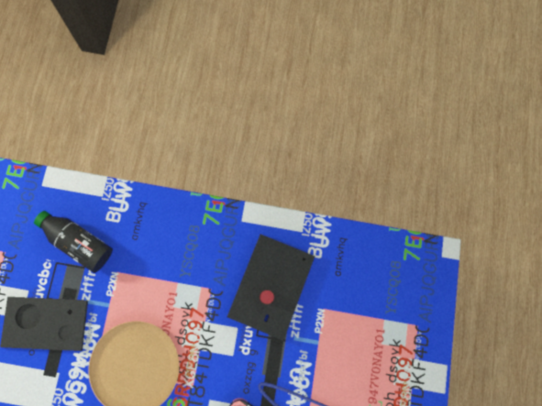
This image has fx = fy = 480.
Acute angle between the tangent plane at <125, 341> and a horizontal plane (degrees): 0
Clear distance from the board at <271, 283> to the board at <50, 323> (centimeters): 24.3
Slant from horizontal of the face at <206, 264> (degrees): 0
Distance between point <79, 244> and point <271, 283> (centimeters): 33.5
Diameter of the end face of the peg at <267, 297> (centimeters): 2.2
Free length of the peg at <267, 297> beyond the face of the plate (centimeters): 2.2
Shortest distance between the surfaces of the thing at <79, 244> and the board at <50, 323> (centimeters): 4.9
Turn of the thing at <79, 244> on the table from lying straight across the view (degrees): 33
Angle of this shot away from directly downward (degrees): 12
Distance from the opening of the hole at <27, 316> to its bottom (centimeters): 0.8
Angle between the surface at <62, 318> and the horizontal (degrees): 0
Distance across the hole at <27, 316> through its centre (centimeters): 4.2
